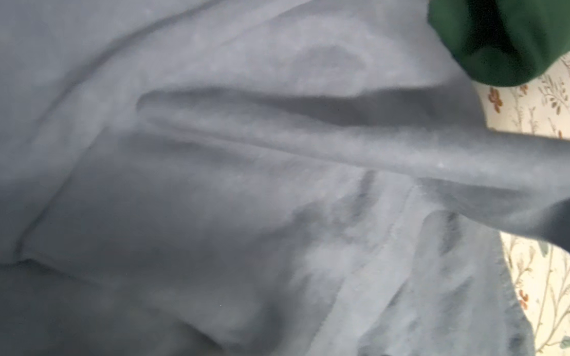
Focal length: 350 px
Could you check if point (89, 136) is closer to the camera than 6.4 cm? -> no
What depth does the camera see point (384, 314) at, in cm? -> 16.0 cm
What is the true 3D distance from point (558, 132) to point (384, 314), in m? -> 0.246 m
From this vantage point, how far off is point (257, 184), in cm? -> 12.4 cm
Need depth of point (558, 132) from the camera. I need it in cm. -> 30.8 cm
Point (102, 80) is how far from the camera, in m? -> 0.100 m
